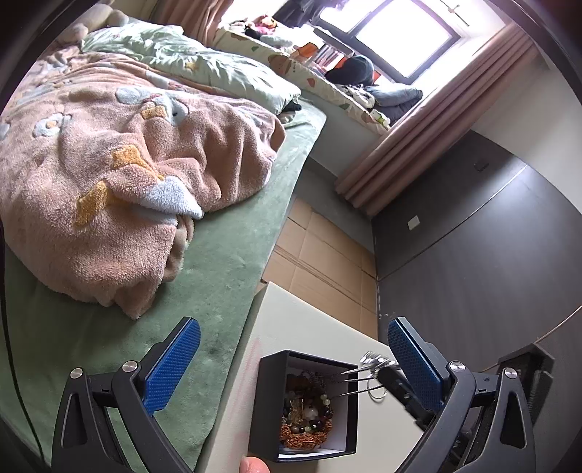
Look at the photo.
> The point at column 137, row 108 is how far from the camera? [mm]
~219 millimetres.
> the camera and the open black box at pixel column 271, row 393 more than 80 millimetres apart?
Yes.
> Find the depth of the point at column 298, row 63. [mm]
~1105 millimetres.
